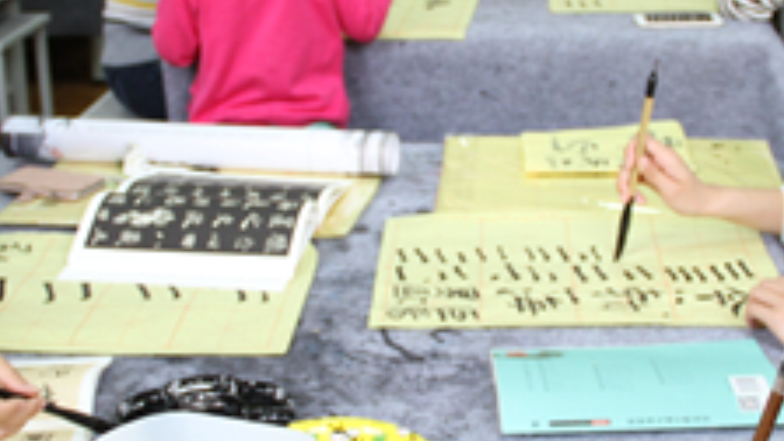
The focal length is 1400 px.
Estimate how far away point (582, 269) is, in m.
1.379
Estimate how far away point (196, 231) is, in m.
1.412
